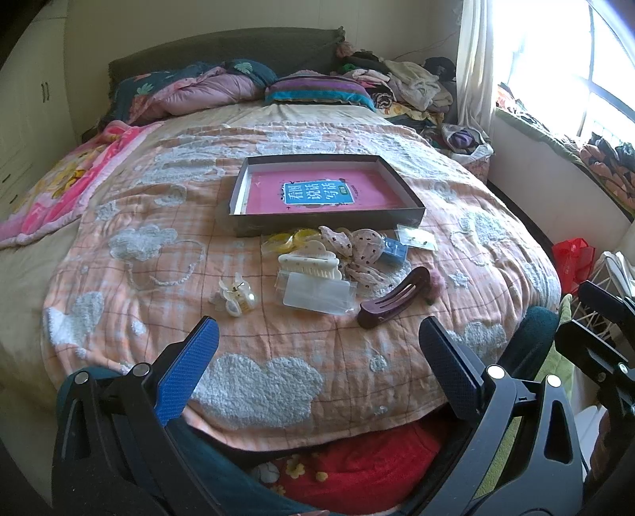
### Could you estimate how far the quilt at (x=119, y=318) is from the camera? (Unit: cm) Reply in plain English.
22.9 cm from the camera.

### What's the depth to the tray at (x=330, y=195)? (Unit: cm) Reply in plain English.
About 43.7 cm from the camera.

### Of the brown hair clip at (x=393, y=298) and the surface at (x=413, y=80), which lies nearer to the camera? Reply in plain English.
The brown hair clip at (x=393, y=298).

